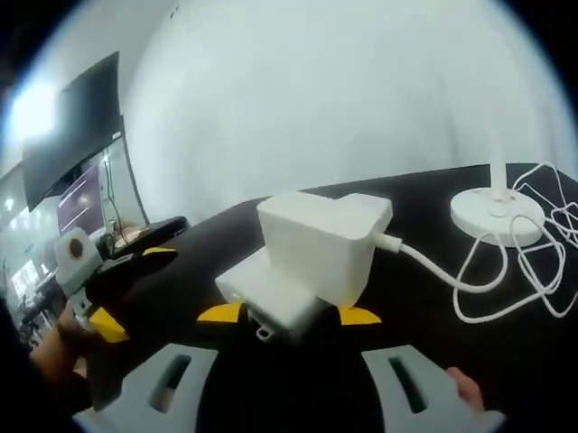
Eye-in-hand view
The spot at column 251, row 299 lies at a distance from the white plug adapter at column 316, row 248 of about 5.3 cm.
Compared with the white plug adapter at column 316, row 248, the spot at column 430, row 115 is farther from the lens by 24.8 cm.
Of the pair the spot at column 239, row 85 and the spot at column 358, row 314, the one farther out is the spot at column 239, row 85.
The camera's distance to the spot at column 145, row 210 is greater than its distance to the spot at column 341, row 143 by 133.3 cm.
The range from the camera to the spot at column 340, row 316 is 8.7 cm.
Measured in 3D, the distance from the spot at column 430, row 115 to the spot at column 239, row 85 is 64.6 cm.
